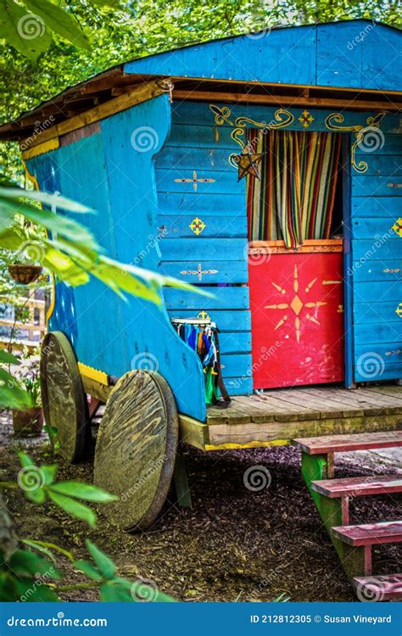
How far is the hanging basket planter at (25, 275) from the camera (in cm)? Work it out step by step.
Endpoints: (8, 270), (41, 272)
Actual size ≈ 35.2 cm
Size in the image = √((41 − 8)² + (272 − 270)²) = 33 px
Focal length ≈ 790 px
Distance = focal length × actual size / size in the image = 790 × 35.2 / 33 = 842.7 cm
